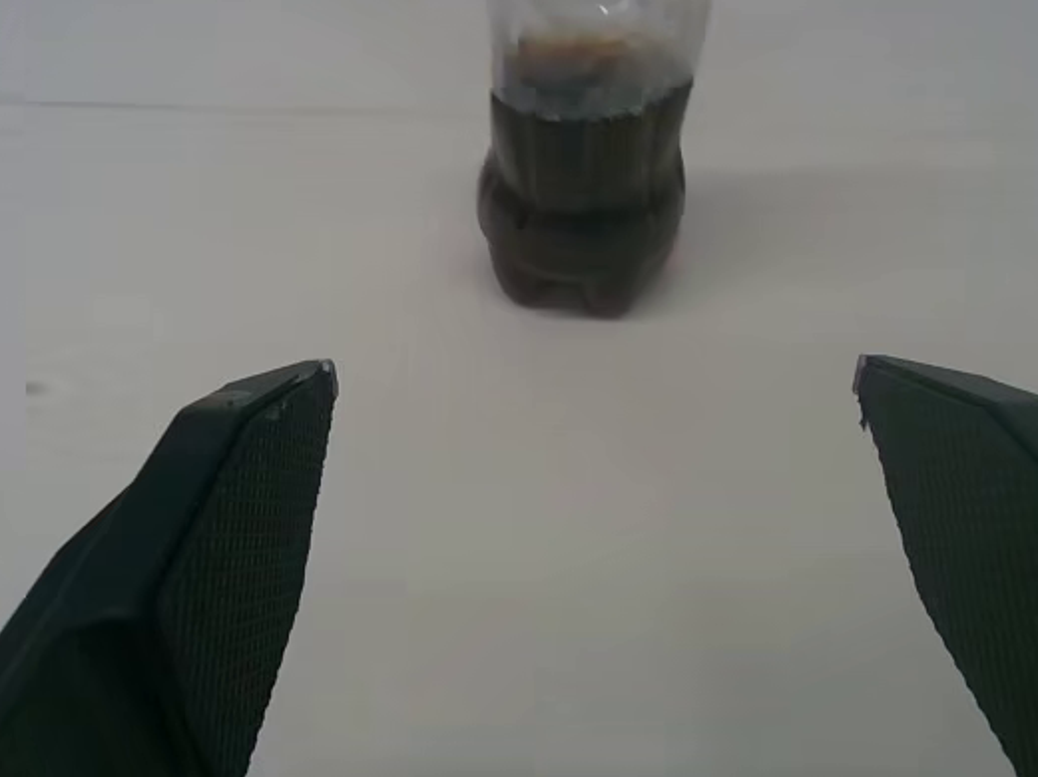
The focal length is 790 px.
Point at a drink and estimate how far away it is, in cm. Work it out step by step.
Pixel: (582, 186)
Edge pixels: (484, 166), (685, 183)
Size in pixels = √((685 − 484)² + (183 − 166)²) = 202 px
Physical size ≈ 5.9 cm
Depth = focal length × physical size / size in pixels = 790 × 5.9 / 202 = 23.1 cm
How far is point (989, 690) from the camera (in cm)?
7.4
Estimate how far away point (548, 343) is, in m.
0.24
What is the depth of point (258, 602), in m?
0.07
